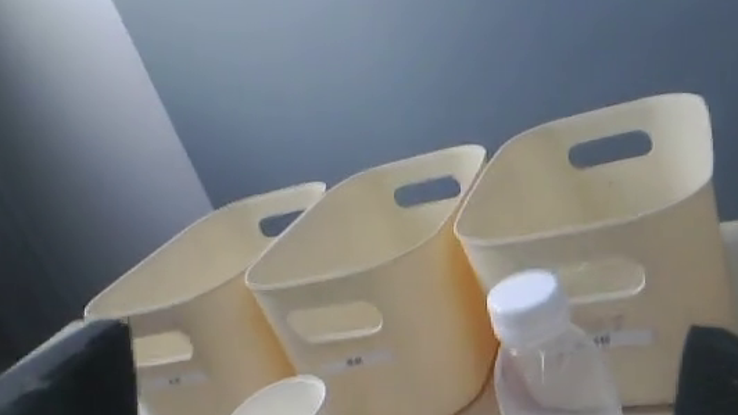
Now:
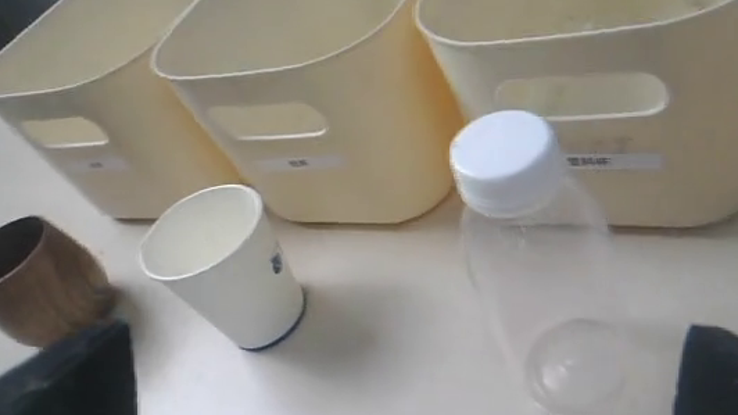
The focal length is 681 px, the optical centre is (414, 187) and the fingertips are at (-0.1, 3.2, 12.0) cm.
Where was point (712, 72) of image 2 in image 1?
[676, 255]
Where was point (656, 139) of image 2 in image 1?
[643, 315]
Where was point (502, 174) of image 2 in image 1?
[524, 305]
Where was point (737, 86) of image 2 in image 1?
[698, 268]
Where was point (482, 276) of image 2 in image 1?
out of view
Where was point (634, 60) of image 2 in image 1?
[618, 249]
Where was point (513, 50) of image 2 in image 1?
[528, 244]
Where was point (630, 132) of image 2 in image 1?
[622, 310]
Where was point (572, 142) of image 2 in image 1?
[580, 321]
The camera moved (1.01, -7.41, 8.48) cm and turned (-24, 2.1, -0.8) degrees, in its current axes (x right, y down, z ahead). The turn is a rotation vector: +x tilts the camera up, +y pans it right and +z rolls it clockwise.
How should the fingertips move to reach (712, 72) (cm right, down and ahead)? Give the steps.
Match in image 1: (676, 255)
Lens distortion: small
Corrected for the turn = (676, 255) rotated by (24, -2.1, 0.8) degrees = (660, -33)
Disparity in y = -33 - 72 = -105 px
Pixels from centre = -33 - 187 = -220 px
Depth = (focal length · move down - pixels from centre · move ahead) / disparity = (681 · (-7.41) - (-220) · 8.48) / (-105) = (-5046.21 - (-1865.6)) / (-105) = -3180.61 / (-105) = 30.3 cm
Right of the camera ≈ 13.1 cm
Down from the camera ≈ -5.0 cm
From the fingertips = (right, down, depth) - fingertips = (13.1, -5.0, 30.3) - (-0.1, 3.2, 12.0) = (13.2, -8.2, 18.3) cm
Between the fingers? no
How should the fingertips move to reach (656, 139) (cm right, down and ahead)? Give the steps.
Match in image 1: (643, 315)
Lens distortion: small
Corrected for the turn = (643, 315) rotated by (24, -2.1, 0.8) degrees = (617, 29)
Disparity in y = 29 - 139 = -110 px
Pixels from centre = 29 - 187 = -158 px
Depth = (focal length · move down - pixels from centre · move ahead) / disparity = (681 · (-7.41) - (-158) · 8.48) / (-110) = (-5046.21 - (-1339.84)) / (-110) = -3706.37 / (-110) = 33.7 cm
Right of the camera = (x - centre x) · depth / focal length = (656 - 414) · 33.7 / 681 = 12.0 cm
Down from the camera = (y - centre y) · depth / focal length = (139 - 187) · 33.7 / 681 = -2.4 cm
From the fingertips = (right, down, depth) - fingertips = (12.0, -2.4, 33.7) - (-0.1, 3.2, 12.0) = (12.1, -5.6, 21.7) cm
Between the fingers? no
